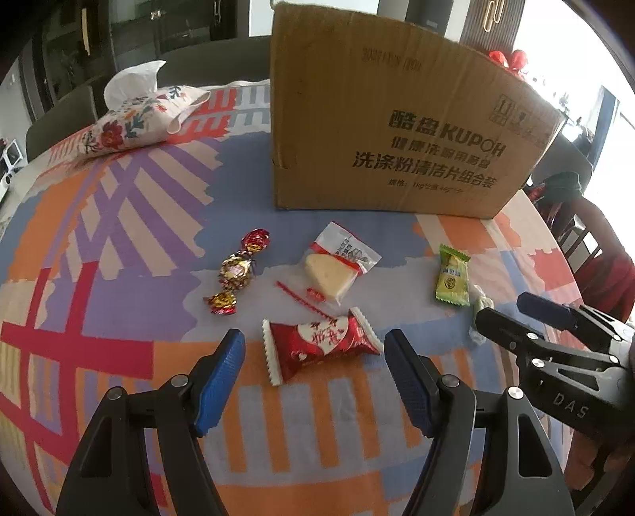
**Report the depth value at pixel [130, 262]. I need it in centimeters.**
14.8

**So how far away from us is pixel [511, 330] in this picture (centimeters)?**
10.3

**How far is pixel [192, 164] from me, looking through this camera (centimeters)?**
21.2

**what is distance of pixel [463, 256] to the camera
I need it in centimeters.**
15.9

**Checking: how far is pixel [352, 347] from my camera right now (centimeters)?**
11.8

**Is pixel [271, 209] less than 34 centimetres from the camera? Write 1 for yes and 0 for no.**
1

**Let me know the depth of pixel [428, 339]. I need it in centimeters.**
14.0

